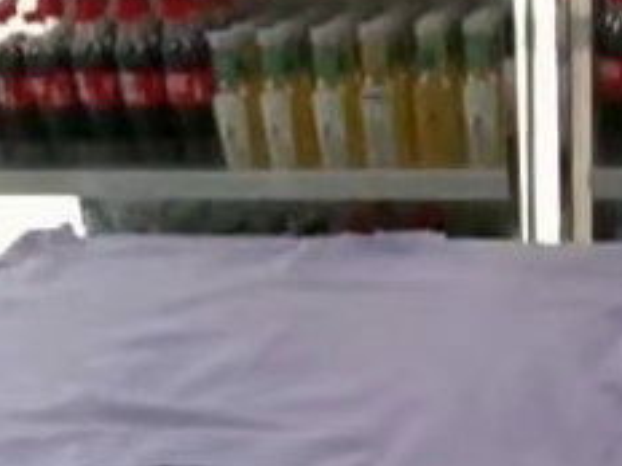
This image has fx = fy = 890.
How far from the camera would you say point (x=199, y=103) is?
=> 137.0 cm or so.
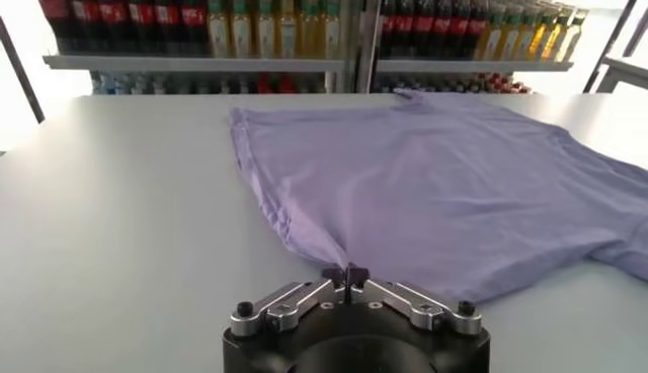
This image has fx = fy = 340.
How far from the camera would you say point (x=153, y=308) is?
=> 25.5 cm or so.
